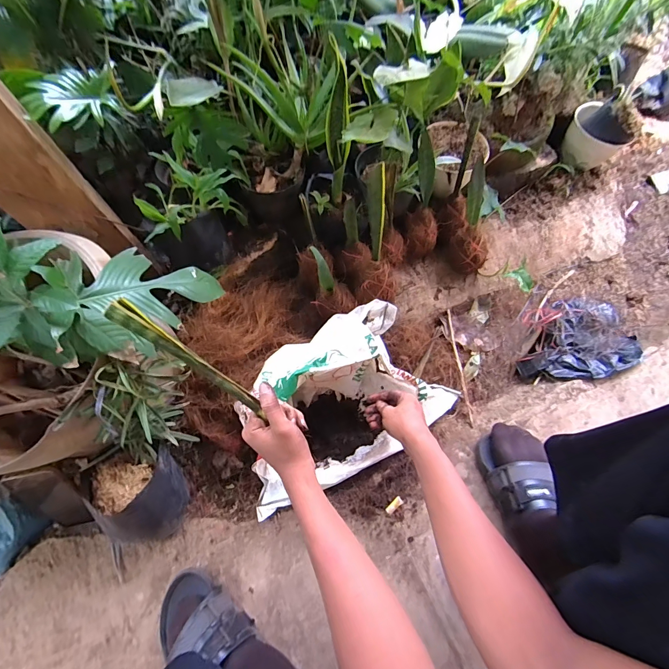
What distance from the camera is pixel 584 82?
80.6 centimetres

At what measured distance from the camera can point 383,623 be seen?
33.3 cm

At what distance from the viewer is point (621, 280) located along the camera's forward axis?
84.1 centimetres

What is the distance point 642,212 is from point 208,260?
3.534 ft

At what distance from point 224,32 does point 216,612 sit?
98.5cm

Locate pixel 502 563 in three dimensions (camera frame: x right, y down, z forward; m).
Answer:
(0.171, 0.234, 0.362)

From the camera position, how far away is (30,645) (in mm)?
536

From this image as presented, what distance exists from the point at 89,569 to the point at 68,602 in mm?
49

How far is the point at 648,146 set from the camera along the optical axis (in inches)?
37.45

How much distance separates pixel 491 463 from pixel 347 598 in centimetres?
37.5

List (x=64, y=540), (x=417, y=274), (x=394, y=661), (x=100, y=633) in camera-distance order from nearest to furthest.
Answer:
(x=394, y=661), (x=100, y=633), (x=64, y=540), (x=417, y=274)

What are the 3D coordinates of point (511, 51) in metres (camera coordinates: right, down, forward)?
(0.333, -0.534, 0.664)

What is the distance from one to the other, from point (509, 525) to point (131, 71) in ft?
3.512

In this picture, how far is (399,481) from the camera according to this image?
0.626m

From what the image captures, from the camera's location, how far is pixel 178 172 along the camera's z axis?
623mm

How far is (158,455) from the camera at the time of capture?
1.862 feet

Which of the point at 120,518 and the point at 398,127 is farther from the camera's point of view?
the point at 398,127

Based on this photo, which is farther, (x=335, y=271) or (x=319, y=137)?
(x=335, y=271)

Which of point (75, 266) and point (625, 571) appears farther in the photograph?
point (75, 266)

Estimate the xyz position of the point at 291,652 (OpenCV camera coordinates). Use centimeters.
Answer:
(-6.5, 47.3, 52.5)

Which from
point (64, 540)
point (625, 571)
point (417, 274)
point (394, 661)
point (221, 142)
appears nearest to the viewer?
point (625, 571)

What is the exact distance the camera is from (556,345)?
2.451 feet

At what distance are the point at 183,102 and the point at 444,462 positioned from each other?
0.691m
